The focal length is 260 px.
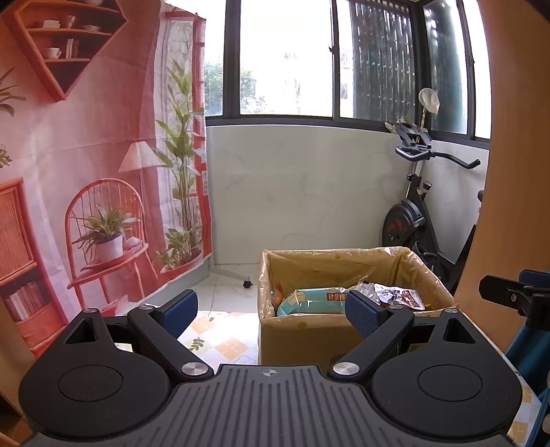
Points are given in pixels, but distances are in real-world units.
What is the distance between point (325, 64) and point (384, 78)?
0.48 m

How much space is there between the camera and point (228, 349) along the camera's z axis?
1.671ft

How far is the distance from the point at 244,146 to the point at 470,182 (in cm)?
140.3

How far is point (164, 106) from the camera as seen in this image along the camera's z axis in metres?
1.08

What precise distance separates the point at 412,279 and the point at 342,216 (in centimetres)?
147.9

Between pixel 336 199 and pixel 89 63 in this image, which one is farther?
pixel 336 199

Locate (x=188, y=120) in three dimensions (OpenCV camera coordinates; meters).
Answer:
(-0.425, -0.619, 1.247)

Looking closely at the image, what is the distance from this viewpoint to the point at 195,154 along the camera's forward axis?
1.32 metres

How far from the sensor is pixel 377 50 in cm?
150.4

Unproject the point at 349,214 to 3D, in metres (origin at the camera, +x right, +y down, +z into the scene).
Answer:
(0.606, -0.160, 1.853)

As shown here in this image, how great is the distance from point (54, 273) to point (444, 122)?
242.7 centimetres

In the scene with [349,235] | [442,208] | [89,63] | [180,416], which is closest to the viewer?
[180,416]

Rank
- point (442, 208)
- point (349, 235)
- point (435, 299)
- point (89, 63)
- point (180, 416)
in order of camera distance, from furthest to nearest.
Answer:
1. point (349, 235)
2. point (442, 208)
3. point (89, 63)
4. point (435, 299)
5. point (180, 416)

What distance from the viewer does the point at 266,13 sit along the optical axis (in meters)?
1.47

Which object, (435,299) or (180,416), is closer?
(180,416)

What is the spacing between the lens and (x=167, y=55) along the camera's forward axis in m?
1.02

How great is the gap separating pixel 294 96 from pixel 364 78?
57.2cm

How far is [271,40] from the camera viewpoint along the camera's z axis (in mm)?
1559

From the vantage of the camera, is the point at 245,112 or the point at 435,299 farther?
the point at 245,112

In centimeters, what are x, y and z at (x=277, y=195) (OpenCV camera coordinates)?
(6.5, -28.1, 177.9)

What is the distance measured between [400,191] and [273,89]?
1227mm

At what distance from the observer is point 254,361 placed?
0.48 m

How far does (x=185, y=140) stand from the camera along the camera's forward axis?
4.037 feet
